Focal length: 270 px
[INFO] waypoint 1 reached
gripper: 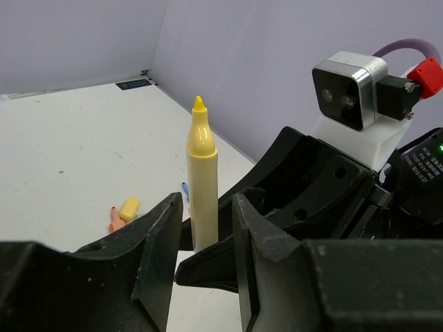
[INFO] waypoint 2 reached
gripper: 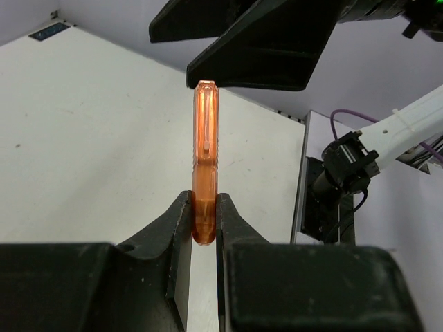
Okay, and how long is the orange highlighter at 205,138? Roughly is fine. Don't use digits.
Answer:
Nine centimetres.
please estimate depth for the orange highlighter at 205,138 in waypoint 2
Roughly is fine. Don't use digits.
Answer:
Fourteen centimetres.
